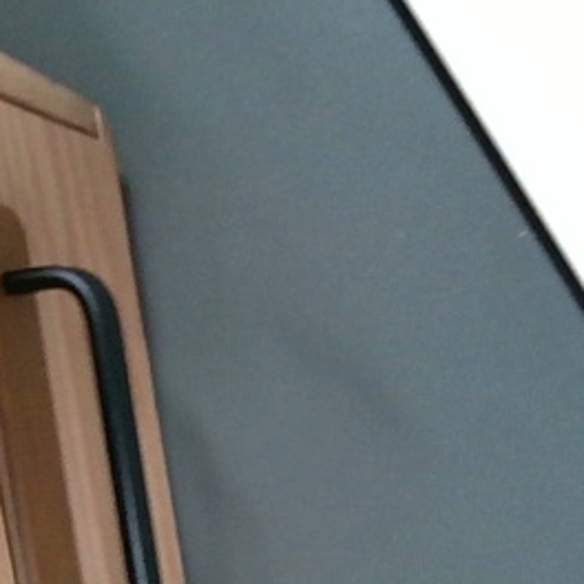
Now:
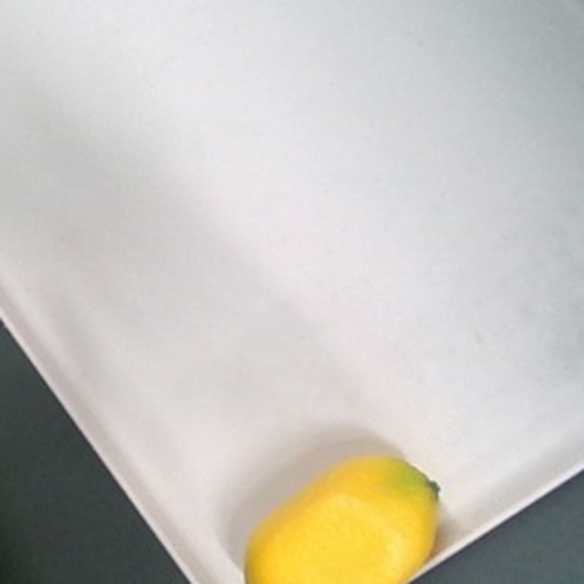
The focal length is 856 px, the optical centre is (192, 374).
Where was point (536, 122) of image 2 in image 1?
out of view
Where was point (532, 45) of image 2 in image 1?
out of view
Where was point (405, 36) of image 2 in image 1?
out of view
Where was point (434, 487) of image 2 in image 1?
out of view
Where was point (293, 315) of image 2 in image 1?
out of view
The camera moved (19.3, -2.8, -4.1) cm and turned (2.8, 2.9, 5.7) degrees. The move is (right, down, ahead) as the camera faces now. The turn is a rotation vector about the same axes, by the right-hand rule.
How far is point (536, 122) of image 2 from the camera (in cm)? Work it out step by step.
Same point in image 1: out of view, so can't triangulate
Depth by eye ≈ 32.4 cm
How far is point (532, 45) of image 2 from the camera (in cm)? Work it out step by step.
Same point in image 1: out of view, so can't triangulate
Depth by eye ≈ 32.2 cm
